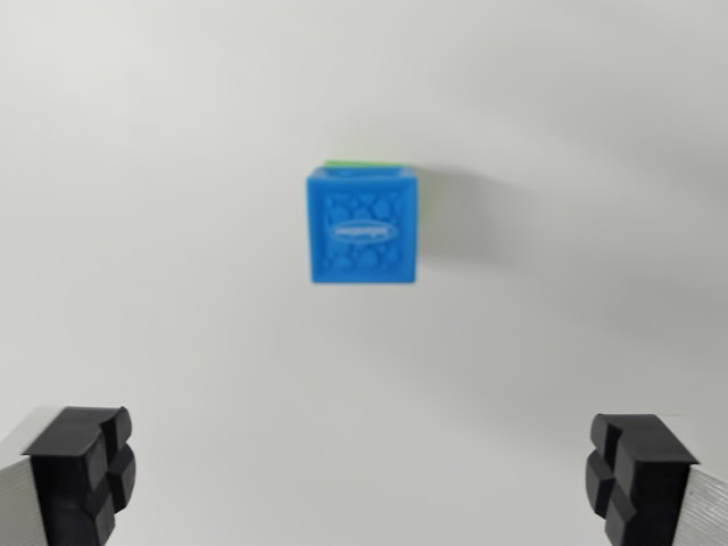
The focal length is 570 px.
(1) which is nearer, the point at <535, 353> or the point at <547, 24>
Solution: The point at <547, 24>
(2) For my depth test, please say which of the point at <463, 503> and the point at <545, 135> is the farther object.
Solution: The point at <463, 503>
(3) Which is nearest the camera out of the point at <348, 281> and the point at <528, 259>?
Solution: The point at <348, 281>
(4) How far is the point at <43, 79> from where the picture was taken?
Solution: Approx. 35.9 centimetres
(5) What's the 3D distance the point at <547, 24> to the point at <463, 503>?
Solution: Approx. 34.2 centimetres
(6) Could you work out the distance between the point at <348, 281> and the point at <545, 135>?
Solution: Approx. 17.3 centimetres
